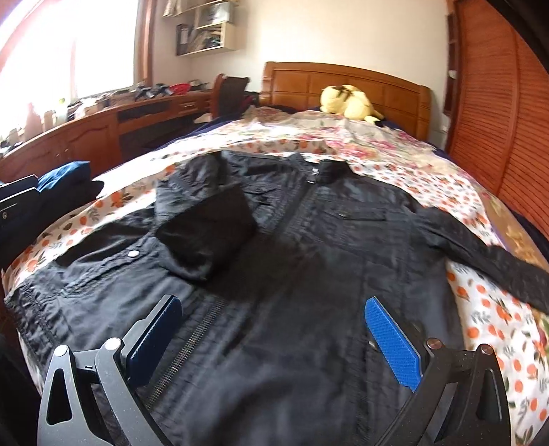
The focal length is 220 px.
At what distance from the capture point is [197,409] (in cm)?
10.9

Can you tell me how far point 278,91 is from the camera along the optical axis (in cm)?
163.0

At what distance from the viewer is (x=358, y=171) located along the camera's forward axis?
60.9 centimetres

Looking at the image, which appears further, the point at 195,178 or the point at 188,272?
the point at 195,178

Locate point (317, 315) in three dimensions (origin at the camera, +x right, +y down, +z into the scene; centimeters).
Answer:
(4.4, 9.3, 20.5)

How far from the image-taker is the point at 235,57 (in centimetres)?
163.1

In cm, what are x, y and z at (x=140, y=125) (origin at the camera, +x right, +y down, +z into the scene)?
(-84.0, -62.8, 109.3)

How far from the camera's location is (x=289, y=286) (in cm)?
23.5

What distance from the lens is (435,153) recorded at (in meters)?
1.025

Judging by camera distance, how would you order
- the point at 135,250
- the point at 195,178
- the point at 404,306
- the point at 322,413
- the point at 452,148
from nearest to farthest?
1. the point at 322,413
2. the point at 404,306
3. the point at 135,250
4. the point at 195,178
5. the point at 452,148

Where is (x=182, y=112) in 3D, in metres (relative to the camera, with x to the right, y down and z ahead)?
(-0.706, -0.869, 1.442)

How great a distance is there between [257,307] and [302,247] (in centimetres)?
12.0

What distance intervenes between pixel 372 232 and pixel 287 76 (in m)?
1.761

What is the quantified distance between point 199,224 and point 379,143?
113.4 centimetres

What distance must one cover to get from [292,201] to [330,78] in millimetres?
1603

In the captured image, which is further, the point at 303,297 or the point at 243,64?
the point at 243,64

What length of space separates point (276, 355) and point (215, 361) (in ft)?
0.172

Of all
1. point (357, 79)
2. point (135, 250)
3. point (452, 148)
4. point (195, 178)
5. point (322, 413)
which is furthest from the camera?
point (357, 79)

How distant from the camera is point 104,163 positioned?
909 mm

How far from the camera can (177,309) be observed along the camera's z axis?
99 mm

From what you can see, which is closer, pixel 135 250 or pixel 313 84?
pixel 135 250

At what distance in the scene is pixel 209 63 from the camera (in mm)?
1710

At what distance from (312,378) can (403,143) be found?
1.408 m
